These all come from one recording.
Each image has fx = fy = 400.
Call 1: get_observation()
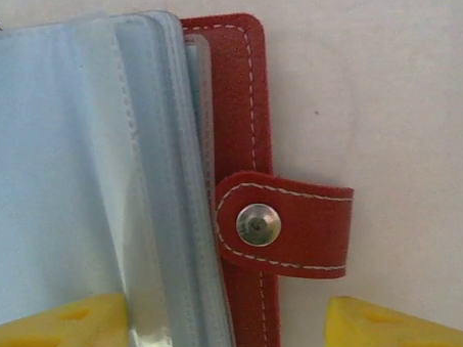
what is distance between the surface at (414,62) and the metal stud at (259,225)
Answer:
About 56 mm, straight-line.
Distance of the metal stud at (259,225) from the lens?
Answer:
Approximately 89 mm.
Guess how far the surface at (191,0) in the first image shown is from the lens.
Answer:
The surface at (191,0) in the first image shown sits about 99 mm away.
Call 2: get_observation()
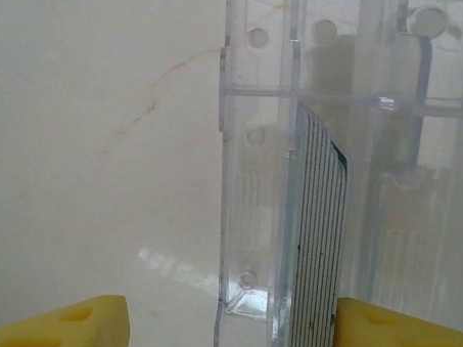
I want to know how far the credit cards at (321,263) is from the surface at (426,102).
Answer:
They're about 86 mm apart.
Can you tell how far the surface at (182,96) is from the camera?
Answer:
Around 161 mm.
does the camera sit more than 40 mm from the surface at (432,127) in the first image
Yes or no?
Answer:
yes
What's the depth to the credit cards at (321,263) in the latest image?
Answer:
It's 86 mm away.
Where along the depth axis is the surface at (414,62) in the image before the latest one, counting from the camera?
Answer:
Somewhere near 99 mm.
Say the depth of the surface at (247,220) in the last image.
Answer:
It's roughly 167 mm from the lens.
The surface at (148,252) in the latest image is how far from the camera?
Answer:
Roughly 182 mm.
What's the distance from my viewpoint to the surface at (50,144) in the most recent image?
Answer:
It's about 181 mm away.
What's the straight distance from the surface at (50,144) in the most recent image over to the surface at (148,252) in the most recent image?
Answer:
Approximately 67 mm.
